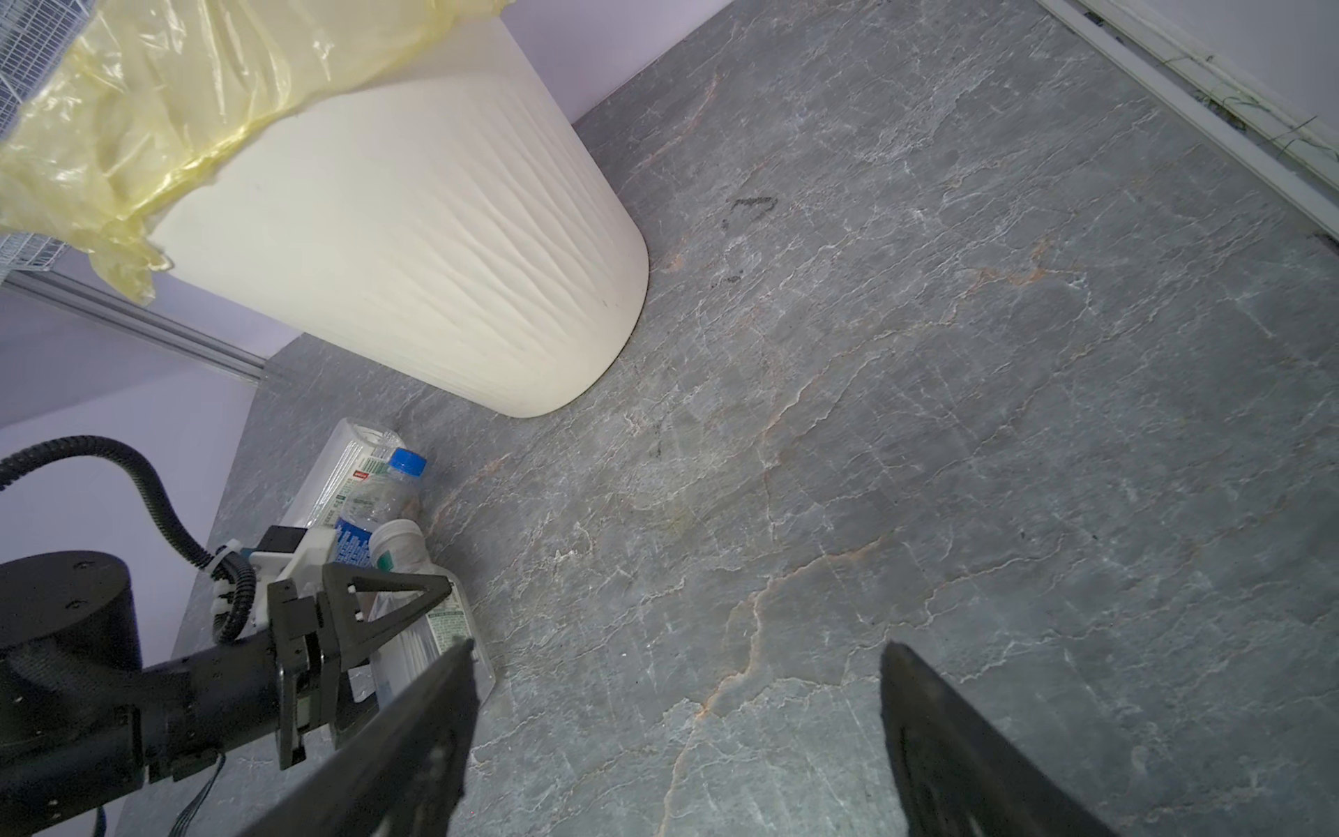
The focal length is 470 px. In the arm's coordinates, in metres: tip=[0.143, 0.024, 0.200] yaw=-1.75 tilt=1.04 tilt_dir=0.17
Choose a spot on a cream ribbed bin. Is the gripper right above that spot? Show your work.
Cream ribbed bin: at (436, 253)
Going straight down, the gripper lands at: (854, 665)
Offset right in the image ~ -0.166 m
Offset up in the image ~ 0.197 m
Image right, in the arm's axes = (cos(yaw), sin(yaw)) = (cos(-1.75), sin(-1.75)) = (-0.178, -0.984)
Image up, in the arm's axes = (-sin(yaw), cos(yaw)) = (0.984, -0.178)
Move = offset right * image right + offset up * image up = -0.166 * (-0.178, -0.984) + 0.197 * (0.984, -0.178) = (0.223, 0.128) m
Goal = tip + move = (0.143, 0.024) + (0.223, 0.128) = (0.366, 0.152) m
Length of the move = sqrt(0.223**2 + 0.128**2) = 0.257 m
Lined up (within 0.02 m)? 0.257 >= 0.02, so no
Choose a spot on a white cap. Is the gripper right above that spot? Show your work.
White cap: at (395, 531)
Going straight down, the gripper lands at: (854, 665)
Offset right in the image ~ -0.345 m
Offset up in the image ~ 0.094 m
Image right, in the arm's axes = (cos(yaw), sin(yaw)) = (cos(-1.75), sin(-1.75)) = (-0.178, -0.984)
Image up, in the arm's axes = (-sin(yaw), cos(yaw)) = (0.984, -0.178)
Move = offset right * image right + offset up * image up = -0.345 * (-0.178, -0.984) + 0.094 * (0.984, -0.178) = (0.154, 0.323) m
Goal = tip + move = (0.143, 0.024) + (0.154, 0.323) = (0.297, 0.347) m
Length of the move = sqrt(0.154**2 + 0.323**2) = 0.358 m
Lined up (within 0.02 m)? 0.358 >= 0.02, so no
